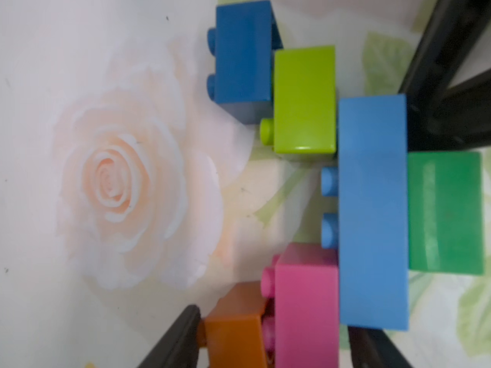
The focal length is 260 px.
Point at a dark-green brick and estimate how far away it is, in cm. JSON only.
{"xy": [444, 212], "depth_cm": 7.4}
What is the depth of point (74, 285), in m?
0.137
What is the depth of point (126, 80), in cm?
13.4
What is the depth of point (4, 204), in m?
0.149
